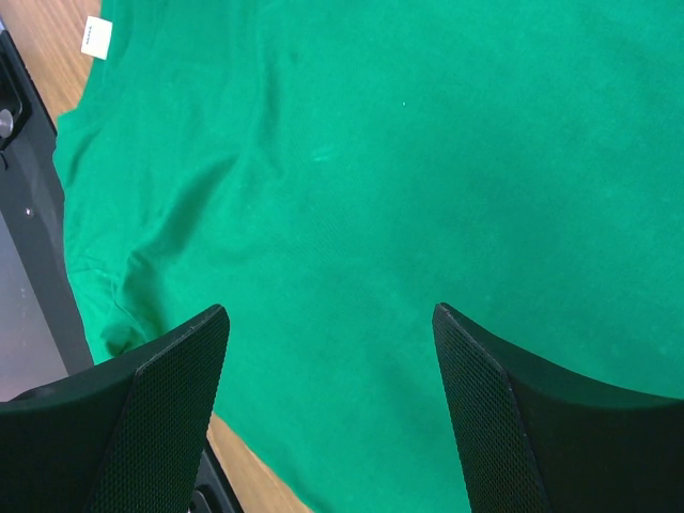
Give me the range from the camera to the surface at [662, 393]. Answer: Close to 18.9 centimeters.
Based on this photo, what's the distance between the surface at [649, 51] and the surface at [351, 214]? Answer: About 16.6 centimeters apart.
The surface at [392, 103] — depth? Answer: Around 24.5 centimeters.
